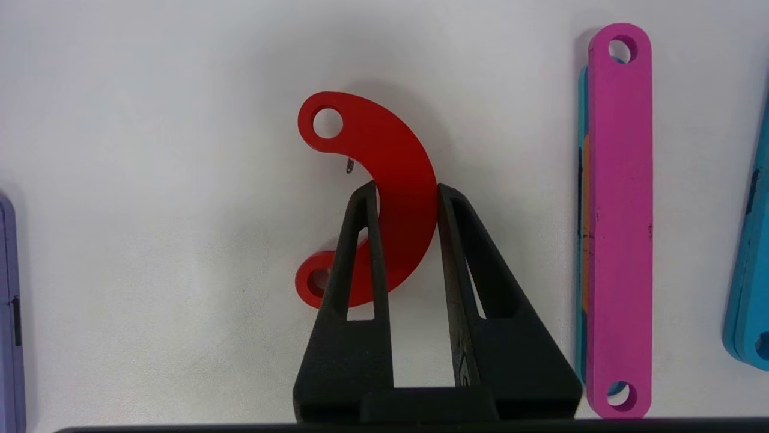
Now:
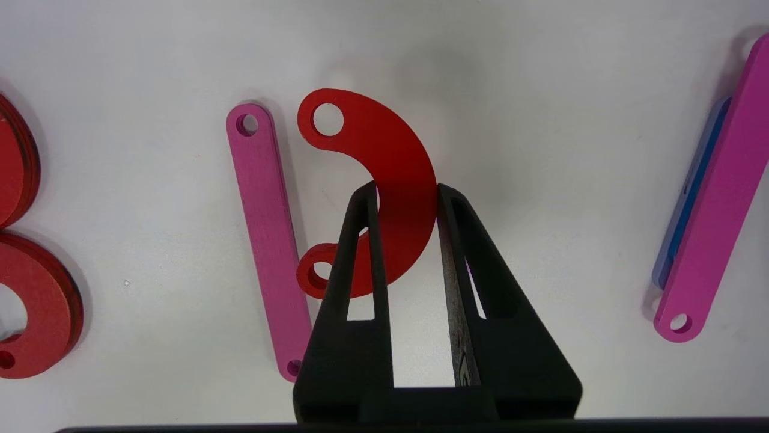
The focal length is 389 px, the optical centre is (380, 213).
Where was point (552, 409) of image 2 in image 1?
on the gripper
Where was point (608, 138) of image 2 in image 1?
out of view
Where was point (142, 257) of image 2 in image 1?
out of view
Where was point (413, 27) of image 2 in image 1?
out of view
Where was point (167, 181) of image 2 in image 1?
out of view
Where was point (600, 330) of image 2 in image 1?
out of view
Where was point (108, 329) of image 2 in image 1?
out of view
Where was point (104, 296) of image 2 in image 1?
out of view
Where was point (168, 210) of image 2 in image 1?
out of view
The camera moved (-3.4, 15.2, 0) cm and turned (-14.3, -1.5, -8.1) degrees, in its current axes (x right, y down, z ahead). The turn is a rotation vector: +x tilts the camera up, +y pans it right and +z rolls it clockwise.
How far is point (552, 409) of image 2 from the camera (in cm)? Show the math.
Same point in image 1: it moves with the camera, so can't triangulate
Depth by eye ≈ 6.5 cm
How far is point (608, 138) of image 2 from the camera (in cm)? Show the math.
Same point in image 1: out of view, so can't triangulate
Depth by eye ≈ 16.3 cm
